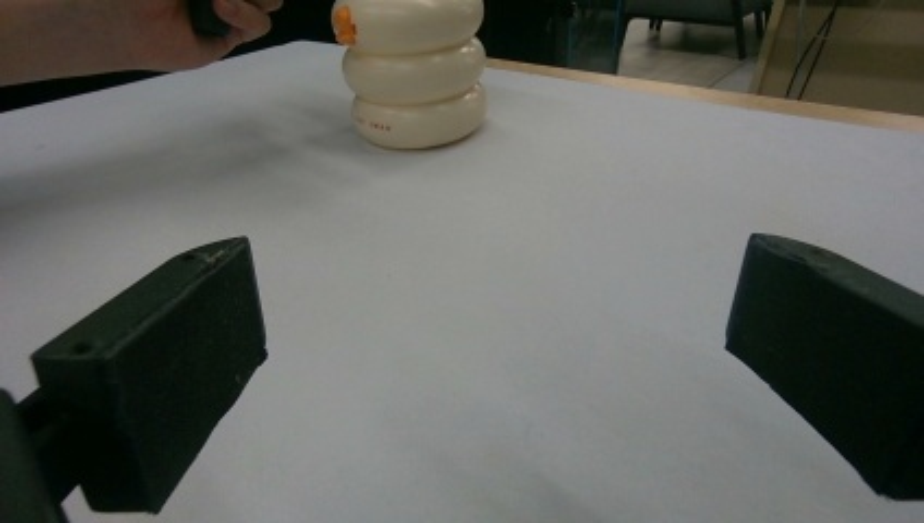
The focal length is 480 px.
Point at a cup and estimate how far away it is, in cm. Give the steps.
Pixel: (417, 75)
Opposite edges: (345, 75), (480, 75)
Size in pixels = 480 - 345 = 135 px
Actual size: about 9.2 cm
Depth = focal length * actual size / size in pixels = 480 * 9.2 / 135 = 32.7 cm
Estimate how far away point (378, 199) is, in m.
0.287
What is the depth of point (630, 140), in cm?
33.0
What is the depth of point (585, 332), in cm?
18.6
